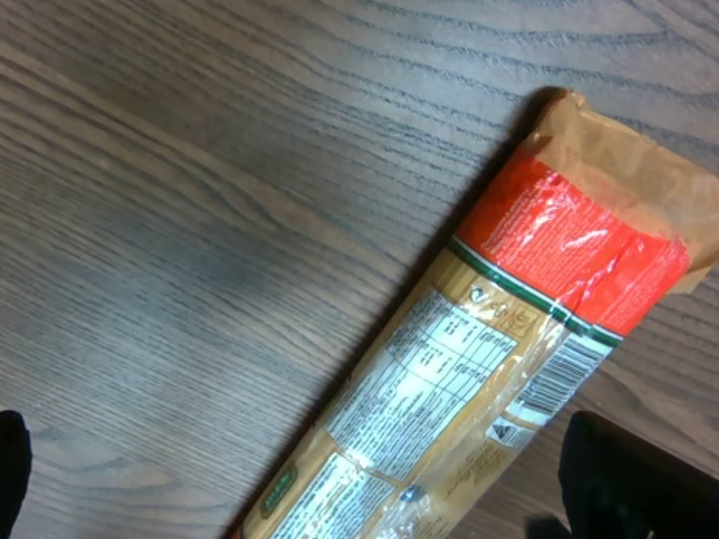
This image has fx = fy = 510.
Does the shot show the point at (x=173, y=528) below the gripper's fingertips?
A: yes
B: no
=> A: yes
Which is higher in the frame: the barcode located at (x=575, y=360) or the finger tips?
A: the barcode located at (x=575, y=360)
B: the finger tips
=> A: the barcode located at (x=575, y=360)
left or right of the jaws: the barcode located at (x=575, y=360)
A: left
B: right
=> B: right
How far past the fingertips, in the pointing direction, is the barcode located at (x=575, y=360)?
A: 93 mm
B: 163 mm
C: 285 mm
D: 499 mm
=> A: 93 mm
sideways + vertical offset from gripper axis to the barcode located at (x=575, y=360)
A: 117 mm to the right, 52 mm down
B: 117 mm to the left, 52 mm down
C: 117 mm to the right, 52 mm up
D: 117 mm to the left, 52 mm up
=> A: 117 mm to the right, 52 mm down
